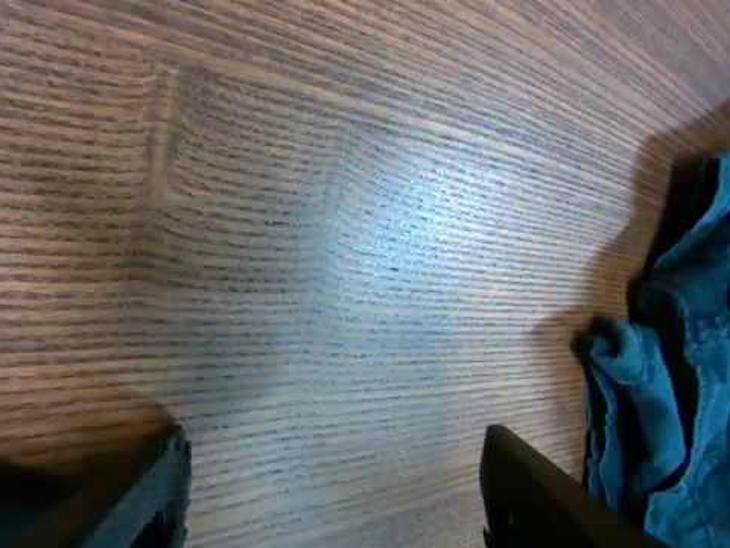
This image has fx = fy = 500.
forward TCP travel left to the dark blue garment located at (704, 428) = 8 cm
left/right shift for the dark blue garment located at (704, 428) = right 15 cm
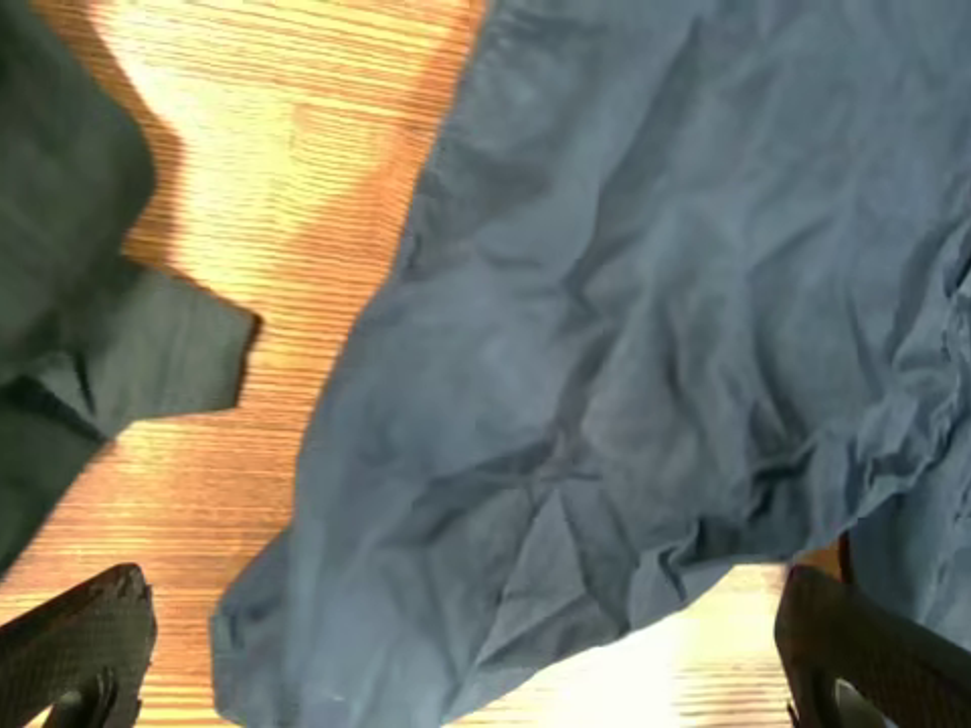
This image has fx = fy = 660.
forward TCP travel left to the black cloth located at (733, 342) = 18 cm
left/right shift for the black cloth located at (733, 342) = right 11 cm
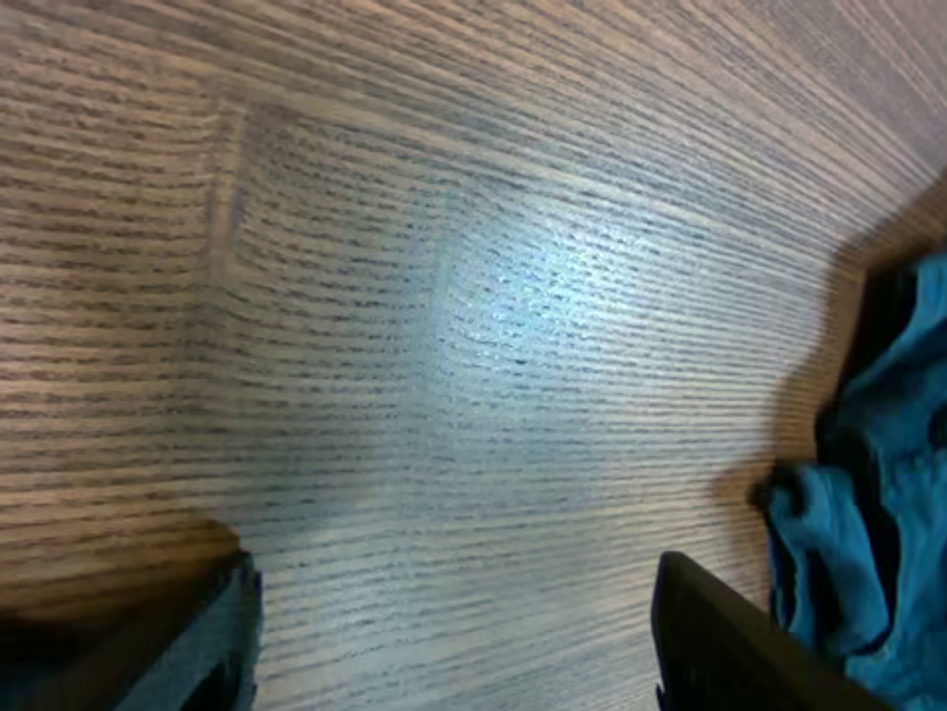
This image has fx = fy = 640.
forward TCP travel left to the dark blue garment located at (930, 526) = 9 cm
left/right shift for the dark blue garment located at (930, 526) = right 15 cm
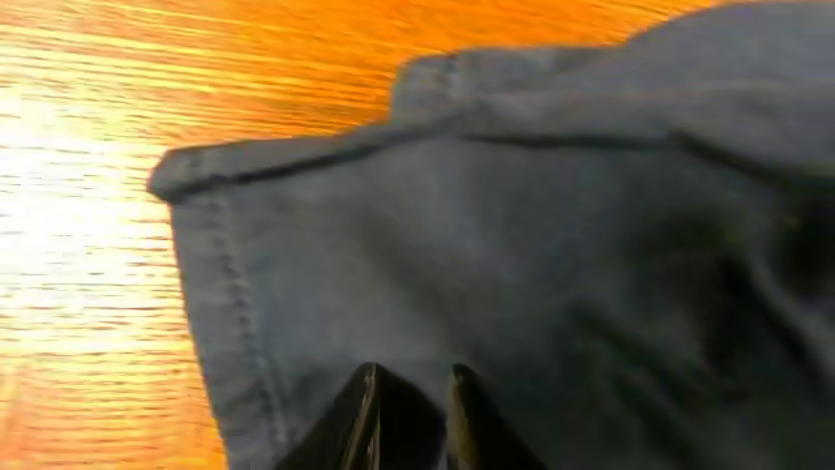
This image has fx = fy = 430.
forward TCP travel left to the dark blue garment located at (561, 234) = 4 cm
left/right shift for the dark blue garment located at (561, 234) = right 4 cm
